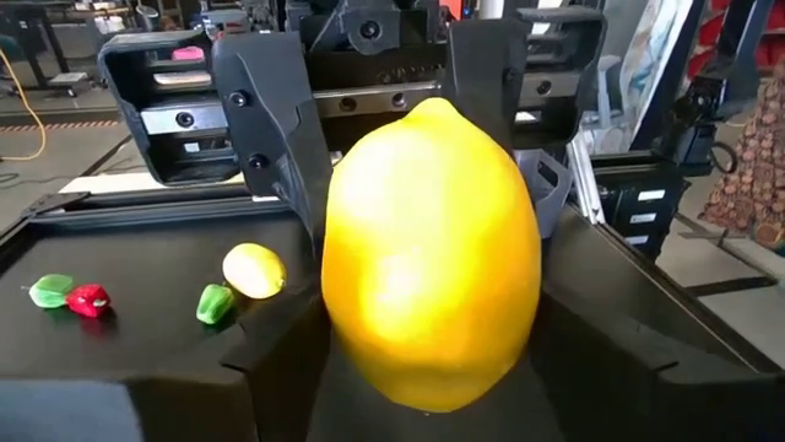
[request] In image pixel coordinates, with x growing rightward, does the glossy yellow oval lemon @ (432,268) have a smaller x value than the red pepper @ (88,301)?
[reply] no
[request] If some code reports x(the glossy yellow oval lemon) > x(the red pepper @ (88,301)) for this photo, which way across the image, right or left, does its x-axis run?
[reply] right
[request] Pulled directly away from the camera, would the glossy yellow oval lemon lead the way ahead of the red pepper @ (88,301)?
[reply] no
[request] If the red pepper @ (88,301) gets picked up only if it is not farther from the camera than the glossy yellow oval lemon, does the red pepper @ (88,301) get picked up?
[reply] no
